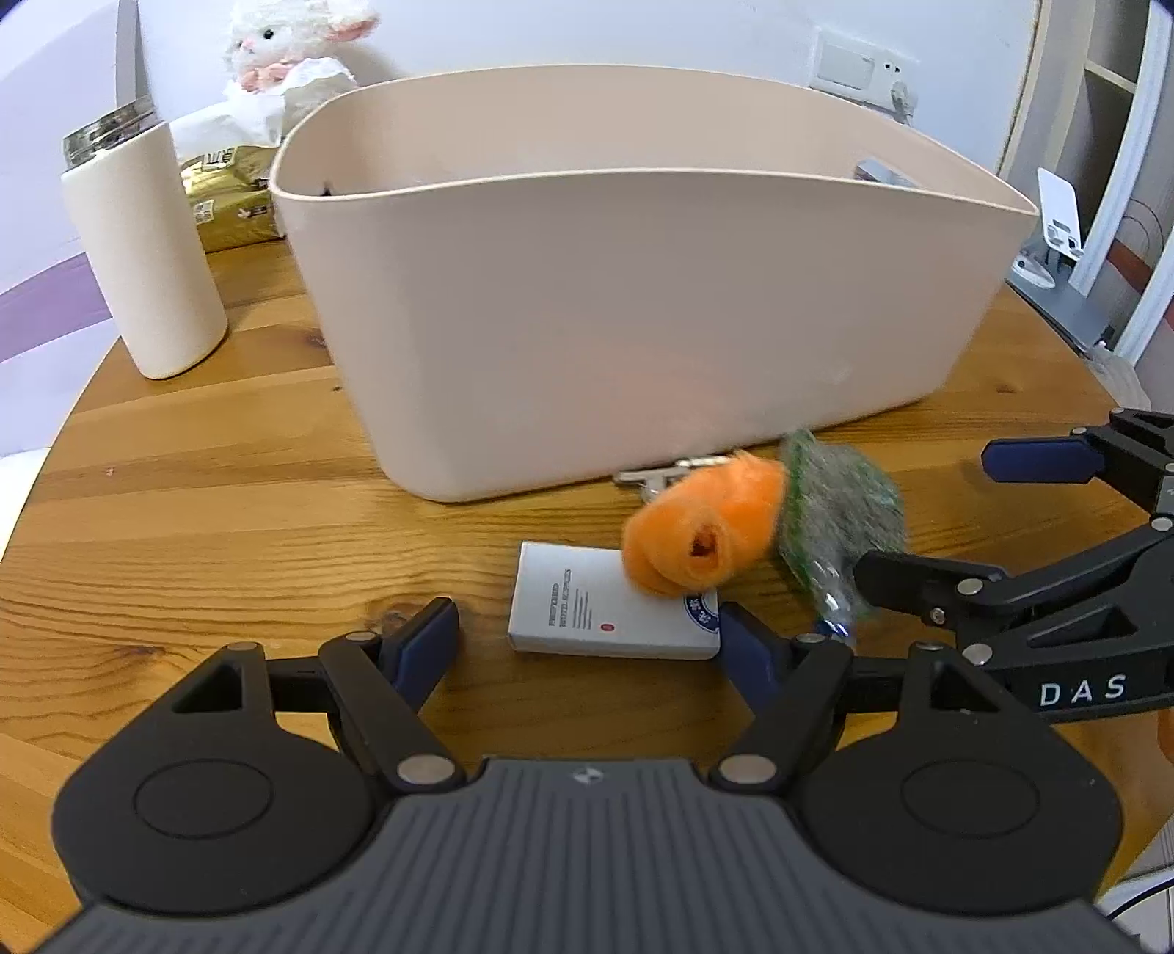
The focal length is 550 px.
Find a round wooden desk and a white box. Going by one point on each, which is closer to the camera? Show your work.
Round wooden desk: pixel (219, 500), depth ≈ 18.5 cm
White box: pixel (602, 613), depth ≈ 14.7 cm
Compare the depths: 14.7 < 18.5
Answer: white box
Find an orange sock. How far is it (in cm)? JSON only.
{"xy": [698, 529], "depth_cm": 14.1}
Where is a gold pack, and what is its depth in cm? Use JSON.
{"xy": [227, 197], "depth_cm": 30.9}
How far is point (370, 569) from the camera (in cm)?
17.1
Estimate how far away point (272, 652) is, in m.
0.148
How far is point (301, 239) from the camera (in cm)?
10.2
